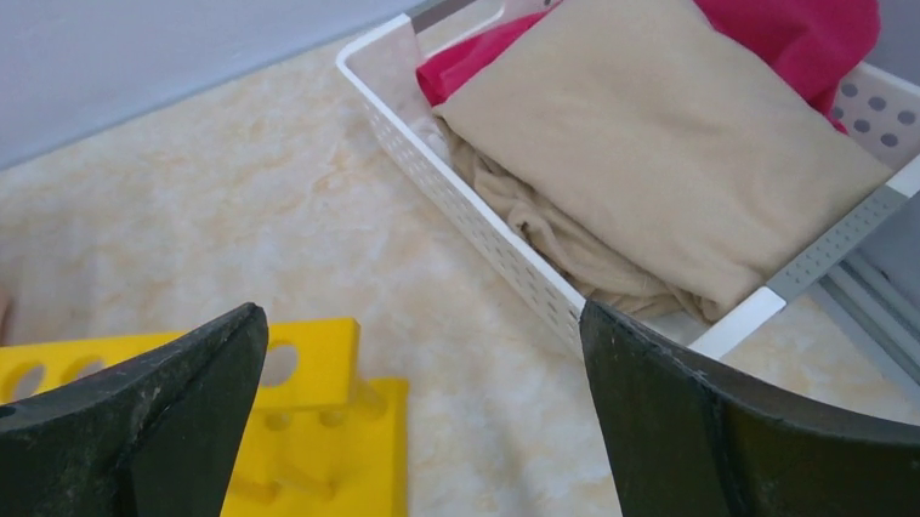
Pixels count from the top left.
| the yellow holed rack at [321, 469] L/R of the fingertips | left |
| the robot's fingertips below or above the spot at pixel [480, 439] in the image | above |
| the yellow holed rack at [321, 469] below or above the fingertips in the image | below |
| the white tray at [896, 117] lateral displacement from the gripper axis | right 238 millimeters |
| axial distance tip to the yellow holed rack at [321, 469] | 6 millimeters |
